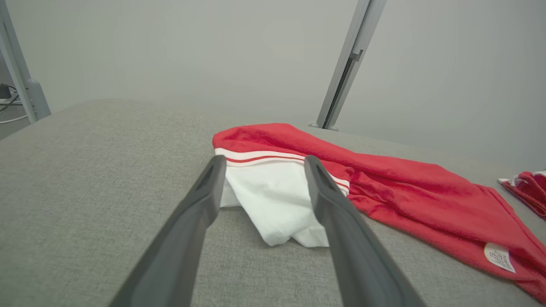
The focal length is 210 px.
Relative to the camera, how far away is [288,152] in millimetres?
231

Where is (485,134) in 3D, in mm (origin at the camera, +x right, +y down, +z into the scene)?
(821, -44, 770)

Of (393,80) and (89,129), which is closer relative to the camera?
(89,129)

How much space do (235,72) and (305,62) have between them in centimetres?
21.8

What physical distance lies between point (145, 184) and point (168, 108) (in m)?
0.22

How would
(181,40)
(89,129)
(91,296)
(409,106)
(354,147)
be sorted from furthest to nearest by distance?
(409,106) → (181,40) → (354,147) → (89,129) → (91,296)

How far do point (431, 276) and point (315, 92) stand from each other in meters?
0.58

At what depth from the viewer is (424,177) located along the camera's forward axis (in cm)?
28.5

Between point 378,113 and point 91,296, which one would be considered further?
point 378,113

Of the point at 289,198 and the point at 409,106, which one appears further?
the point at 409,106

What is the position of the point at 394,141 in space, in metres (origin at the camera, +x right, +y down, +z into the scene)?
(0.469, -0.020, 0.796)

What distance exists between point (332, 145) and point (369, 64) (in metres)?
0.50

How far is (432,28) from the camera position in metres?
0.58

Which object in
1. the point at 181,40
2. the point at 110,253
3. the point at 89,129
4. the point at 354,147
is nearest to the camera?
the point at 110,253

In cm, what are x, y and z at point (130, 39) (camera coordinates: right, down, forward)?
(-42.1, -31.8, 60.7)

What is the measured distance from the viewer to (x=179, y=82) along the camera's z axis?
67.7 centimetres

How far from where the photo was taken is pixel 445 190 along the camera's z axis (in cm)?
29.1

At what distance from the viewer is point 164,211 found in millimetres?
204

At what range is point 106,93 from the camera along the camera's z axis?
0.70 metres

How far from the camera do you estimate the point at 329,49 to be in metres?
0.62

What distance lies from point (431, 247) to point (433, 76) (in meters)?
0.65

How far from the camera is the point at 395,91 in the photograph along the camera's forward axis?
69.1 cm

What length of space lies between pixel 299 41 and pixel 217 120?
384 mm
